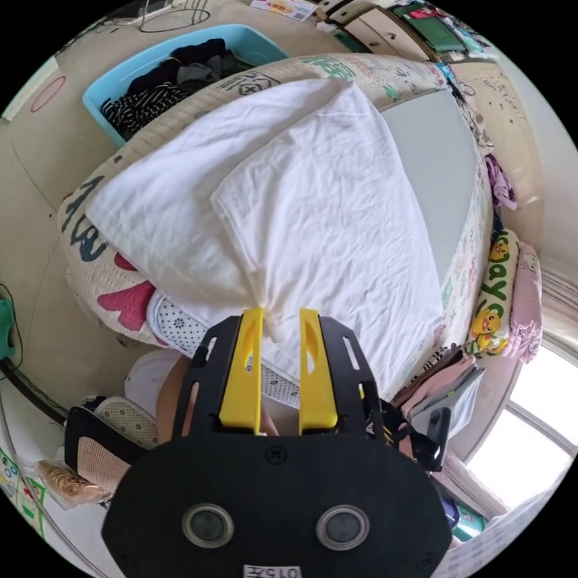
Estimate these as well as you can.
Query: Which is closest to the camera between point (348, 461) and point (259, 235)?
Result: point (348, 461)
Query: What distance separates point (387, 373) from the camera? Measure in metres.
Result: 0.405
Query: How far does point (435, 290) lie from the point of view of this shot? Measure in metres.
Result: 0.426
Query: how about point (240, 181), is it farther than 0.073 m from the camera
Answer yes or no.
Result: Yes
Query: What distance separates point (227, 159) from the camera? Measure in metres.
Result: 0.164
